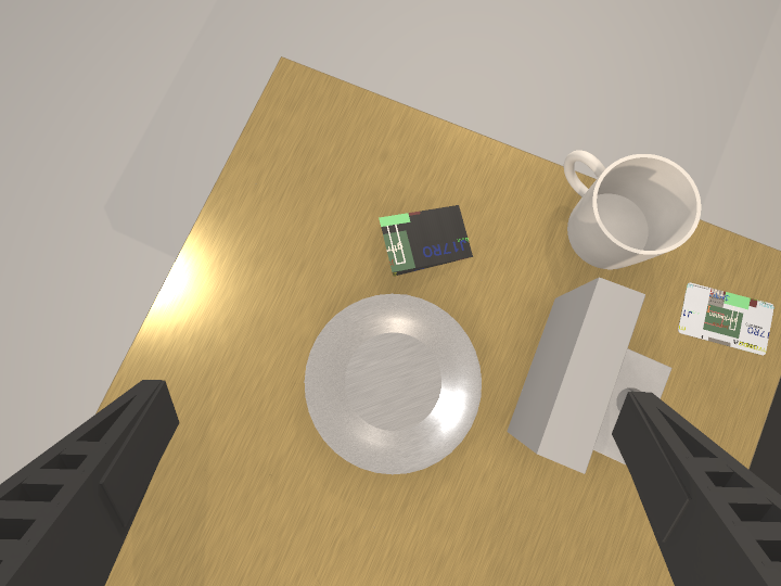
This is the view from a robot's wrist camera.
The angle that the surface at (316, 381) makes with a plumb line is 62°.
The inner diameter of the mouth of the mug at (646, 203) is 86 mm.
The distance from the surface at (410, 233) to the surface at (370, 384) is 162 mm.
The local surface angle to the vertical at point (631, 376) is 90°.
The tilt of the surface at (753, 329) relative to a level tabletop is 0°.
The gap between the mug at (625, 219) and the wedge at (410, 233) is 103 mm.
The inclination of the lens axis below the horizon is 81°.
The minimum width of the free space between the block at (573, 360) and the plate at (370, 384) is 37 mm.
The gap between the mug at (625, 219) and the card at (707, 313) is 54 mm.
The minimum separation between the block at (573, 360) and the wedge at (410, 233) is 95 mm.
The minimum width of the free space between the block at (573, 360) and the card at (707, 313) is 88 mm.
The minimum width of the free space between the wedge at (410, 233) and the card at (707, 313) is 219 mm.
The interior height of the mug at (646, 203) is 80 mm.
